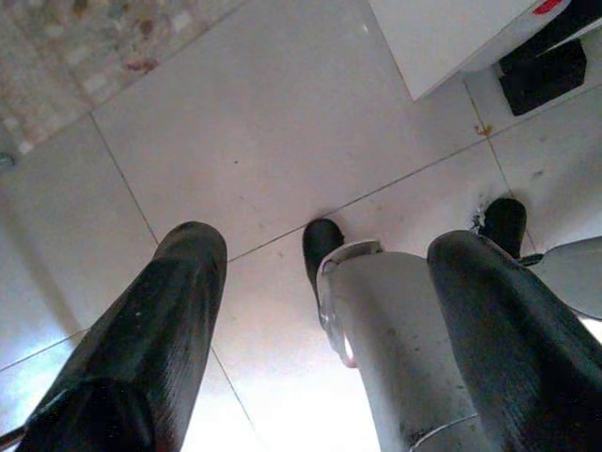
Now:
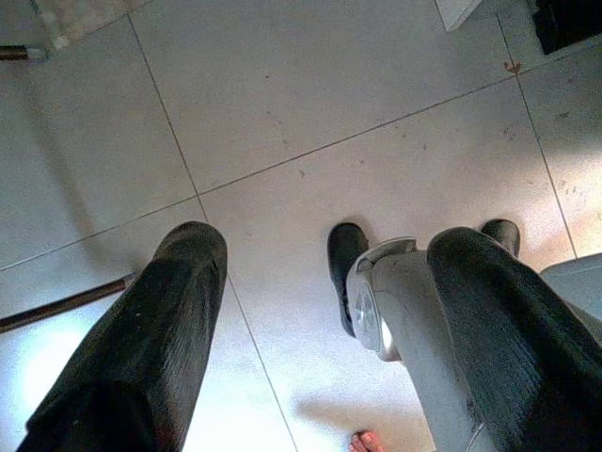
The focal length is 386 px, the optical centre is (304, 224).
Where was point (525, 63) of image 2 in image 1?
[495, 125]
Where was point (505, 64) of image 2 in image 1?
[476, 128]
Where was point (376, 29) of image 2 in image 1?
[342, 105]
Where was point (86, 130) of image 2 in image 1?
[60, 230]
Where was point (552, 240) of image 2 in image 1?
hidden
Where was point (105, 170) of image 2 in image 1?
[85, 268]
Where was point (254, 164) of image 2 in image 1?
[232, 250]
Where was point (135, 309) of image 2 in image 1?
on the gripper
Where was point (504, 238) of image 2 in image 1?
hidden
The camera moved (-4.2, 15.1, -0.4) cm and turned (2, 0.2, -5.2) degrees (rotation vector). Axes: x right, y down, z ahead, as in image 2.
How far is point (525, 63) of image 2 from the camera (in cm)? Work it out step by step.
Same point in image 1: (495, 125)
Lens distortion: small
Corrected for the turn = (495, 125) rotated by (-2, -0.2, 5.2) degrees = (499, 157)
Disparity in y = 157 - 63 = 94 px
Pixels from centre = 157 - 224 = -67 px
Depth = (focal length * move down - pixels from centre * move ahead) / disparity = (386 * 15.1 - (-67) * (-0.4)) / 94 = (5828.6 - 26.8) / 94 = 5801.8 / 94 = 61.7 cm
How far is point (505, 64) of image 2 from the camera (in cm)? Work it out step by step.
Same point in image 1: (476, 128)
Lens distortion: small
Corrected for the turn = (476, 128) rotated by (-2, -0.2, 5.2) degrees = (480, 158)
Disparity in y = 158 - 64 = 94 px
Pixels from centre = 158 - 224 = -66 px
Depth = (focal length * move down - pixels from centre * move ahead) / disparity = (386 * 15.1 - (-66) * (-0.4)) / 94 = (5828.6 - 26.4) / 94 = 5802.2 / 94 = 61.7 cm
